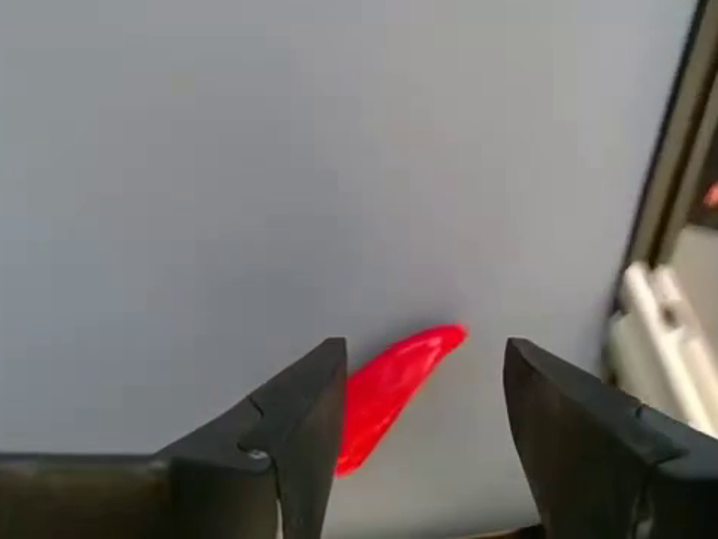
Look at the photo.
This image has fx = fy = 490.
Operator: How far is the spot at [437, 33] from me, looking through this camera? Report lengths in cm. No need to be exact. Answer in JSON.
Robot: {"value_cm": 12}
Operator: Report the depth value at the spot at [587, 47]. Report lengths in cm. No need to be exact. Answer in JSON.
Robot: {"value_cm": 14}
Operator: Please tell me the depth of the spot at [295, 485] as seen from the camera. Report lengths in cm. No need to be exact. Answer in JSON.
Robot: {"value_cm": 6}
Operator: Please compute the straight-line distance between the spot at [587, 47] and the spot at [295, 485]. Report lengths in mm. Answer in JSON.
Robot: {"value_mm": 138}
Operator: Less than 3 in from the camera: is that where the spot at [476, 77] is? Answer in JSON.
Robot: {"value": false}
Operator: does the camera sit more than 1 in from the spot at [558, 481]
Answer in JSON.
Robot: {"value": true}
